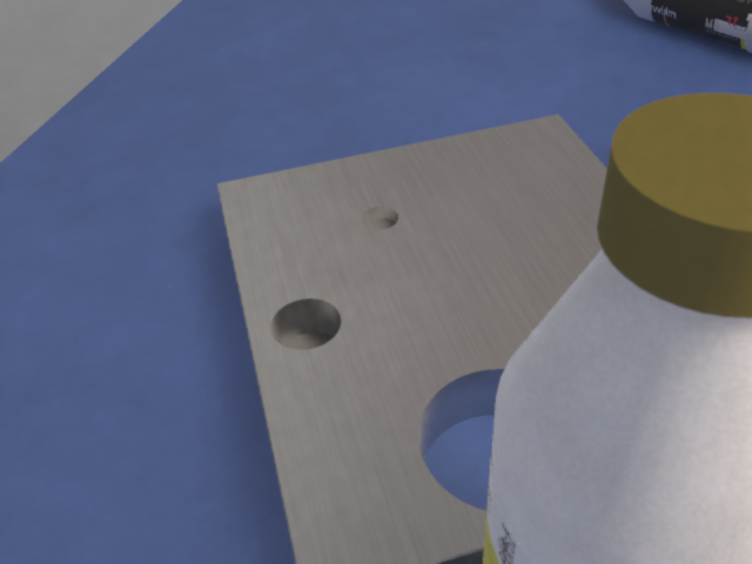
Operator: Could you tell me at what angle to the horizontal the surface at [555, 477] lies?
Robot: 68 deg.
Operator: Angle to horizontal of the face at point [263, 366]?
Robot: 0 deg.
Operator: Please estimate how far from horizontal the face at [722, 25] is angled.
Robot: 77 deg.
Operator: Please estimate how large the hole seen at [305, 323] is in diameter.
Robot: 1.0 inches.
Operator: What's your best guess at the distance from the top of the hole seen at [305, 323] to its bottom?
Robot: 0.7 inches.
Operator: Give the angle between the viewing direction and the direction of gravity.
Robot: 47 deg.
